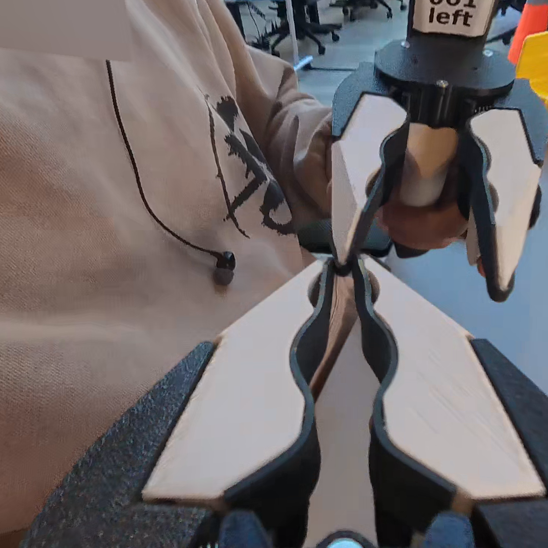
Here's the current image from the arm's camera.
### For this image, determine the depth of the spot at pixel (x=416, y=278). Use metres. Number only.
0.342

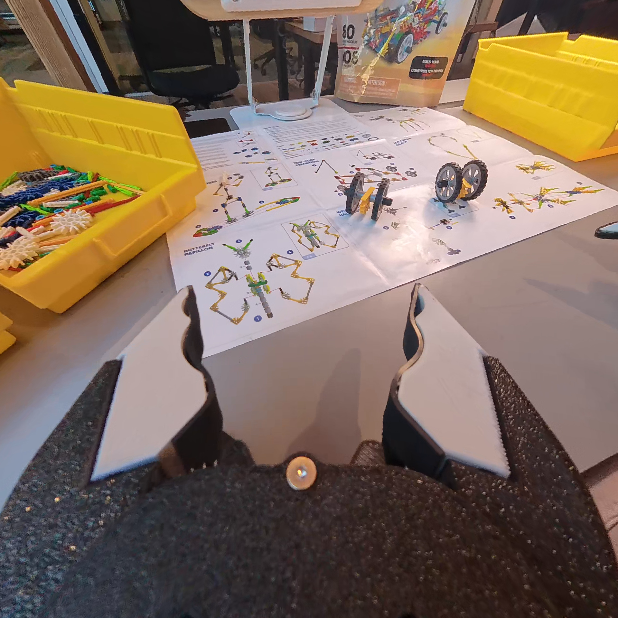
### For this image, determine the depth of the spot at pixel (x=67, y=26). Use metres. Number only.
2.121

